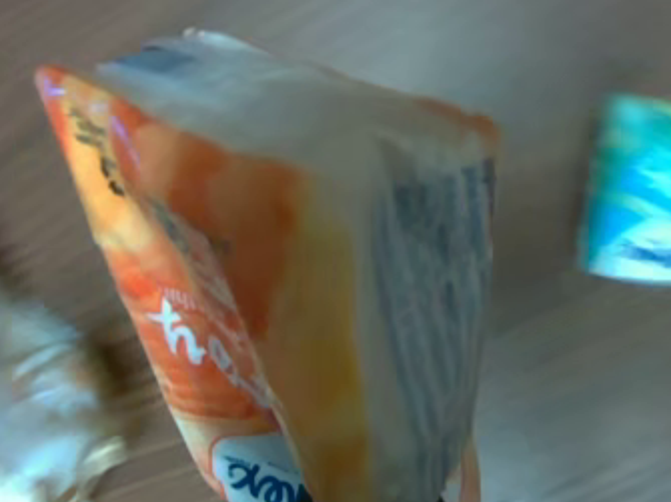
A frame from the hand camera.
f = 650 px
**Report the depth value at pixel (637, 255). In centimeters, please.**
Close to 27 centimeters.

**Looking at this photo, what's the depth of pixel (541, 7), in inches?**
Somewhere near 11 inches.

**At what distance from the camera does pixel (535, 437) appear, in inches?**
Roughly 12 inches.

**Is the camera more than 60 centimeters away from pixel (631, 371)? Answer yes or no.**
No.

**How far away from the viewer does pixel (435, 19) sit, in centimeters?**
Its depth is about 28 centimeters.

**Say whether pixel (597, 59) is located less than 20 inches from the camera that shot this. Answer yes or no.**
Yes.

